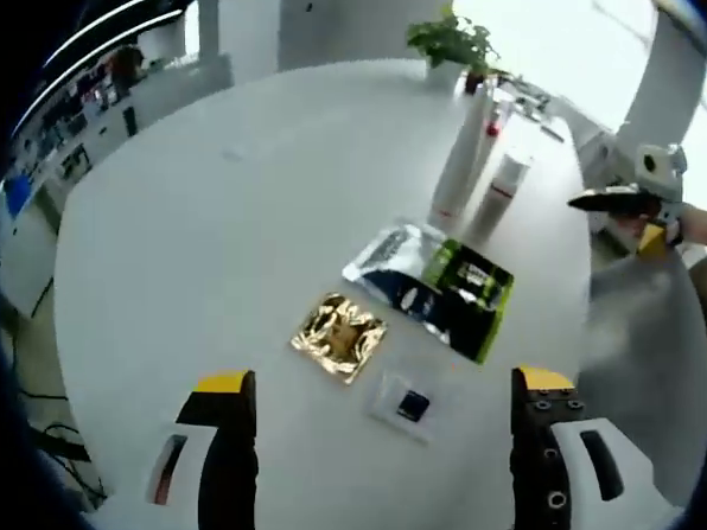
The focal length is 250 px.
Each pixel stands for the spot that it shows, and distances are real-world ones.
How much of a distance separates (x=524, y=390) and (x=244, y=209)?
1.055 feet

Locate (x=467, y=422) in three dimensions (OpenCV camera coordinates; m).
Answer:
(0.093, 0.132, 0.164)

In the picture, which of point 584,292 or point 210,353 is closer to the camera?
point 210,353

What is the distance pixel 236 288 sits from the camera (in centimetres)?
22.8

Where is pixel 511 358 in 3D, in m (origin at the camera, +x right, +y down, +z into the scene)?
(0.151, 0.091, 0.196)

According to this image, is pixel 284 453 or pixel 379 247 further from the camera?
pixel 379 247

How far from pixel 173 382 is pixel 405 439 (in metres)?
0.206

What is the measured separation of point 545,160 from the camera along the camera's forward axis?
1.577ft

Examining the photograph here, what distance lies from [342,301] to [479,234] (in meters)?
0.170

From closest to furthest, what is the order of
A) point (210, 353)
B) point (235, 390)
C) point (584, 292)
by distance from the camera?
point (235, 390)
point (210, 353)
point (584, 292)

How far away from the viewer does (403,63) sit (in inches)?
41.93

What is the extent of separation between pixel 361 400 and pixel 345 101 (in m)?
0.630

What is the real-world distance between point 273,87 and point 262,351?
794mm

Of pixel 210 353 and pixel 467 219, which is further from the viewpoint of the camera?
pixel 467 219

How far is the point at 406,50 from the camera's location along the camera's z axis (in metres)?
1.489

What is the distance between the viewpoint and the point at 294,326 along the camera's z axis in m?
0.210

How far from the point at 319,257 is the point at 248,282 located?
7.6 cm

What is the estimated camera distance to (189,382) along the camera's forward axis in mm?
170

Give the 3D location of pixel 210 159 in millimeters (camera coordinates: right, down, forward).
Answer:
(-256, -184, 364)

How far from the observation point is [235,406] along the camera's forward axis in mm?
75

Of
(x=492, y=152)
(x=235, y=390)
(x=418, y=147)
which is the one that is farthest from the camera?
(x=492, y=152)

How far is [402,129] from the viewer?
17.63 inches

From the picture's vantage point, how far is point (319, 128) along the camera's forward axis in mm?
429
